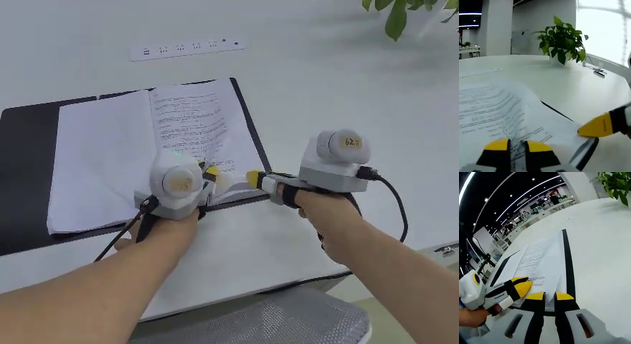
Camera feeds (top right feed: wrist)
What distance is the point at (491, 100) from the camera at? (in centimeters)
18

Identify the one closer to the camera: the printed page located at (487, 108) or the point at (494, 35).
printed page located at (487, 108)

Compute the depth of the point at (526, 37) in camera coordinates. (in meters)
2.98

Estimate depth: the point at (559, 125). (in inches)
6

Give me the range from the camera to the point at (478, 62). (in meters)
0.57

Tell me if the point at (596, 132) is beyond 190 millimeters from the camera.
no

